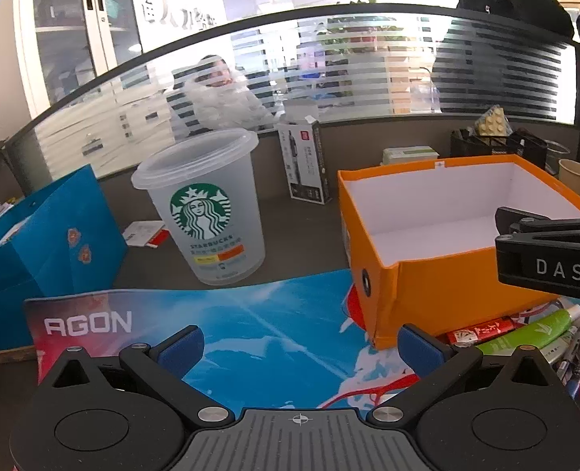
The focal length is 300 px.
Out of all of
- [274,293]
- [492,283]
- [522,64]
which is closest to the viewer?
[492,283]

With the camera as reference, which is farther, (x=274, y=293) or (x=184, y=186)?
(x=274, y=293)

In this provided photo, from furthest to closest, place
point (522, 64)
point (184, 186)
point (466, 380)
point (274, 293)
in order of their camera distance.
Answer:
1. point (522, 64)
2. point (274, 293)
3. point (184, 186)
4. point (466, 380)

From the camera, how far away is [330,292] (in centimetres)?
34.2

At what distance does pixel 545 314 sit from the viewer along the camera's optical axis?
0.232 m

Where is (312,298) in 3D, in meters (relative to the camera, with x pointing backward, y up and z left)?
(-0.341, -0.073, -0.026)

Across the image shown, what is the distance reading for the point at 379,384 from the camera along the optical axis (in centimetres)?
23.1

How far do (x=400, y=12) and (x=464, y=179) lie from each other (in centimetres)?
31.9

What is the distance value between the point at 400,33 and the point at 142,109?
50.6cm

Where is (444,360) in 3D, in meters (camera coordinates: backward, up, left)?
(-0.086, -0.043, -0.053)

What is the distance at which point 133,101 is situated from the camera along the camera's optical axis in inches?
19.66

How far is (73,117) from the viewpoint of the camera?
509 millimetres

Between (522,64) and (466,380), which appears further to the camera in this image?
(522,64)

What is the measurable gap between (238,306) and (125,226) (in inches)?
17.46

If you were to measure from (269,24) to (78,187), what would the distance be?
0.421 m

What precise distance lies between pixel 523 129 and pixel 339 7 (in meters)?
0.430

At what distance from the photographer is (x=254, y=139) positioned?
339 mm

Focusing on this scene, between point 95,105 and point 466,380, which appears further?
point 95,105

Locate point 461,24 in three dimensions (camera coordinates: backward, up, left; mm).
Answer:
(-380, 401, -309)

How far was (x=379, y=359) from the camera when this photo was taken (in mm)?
252

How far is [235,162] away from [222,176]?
21mm

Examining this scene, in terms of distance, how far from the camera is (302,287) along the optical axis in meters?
0.358

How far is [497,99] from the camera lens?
44.9 cm
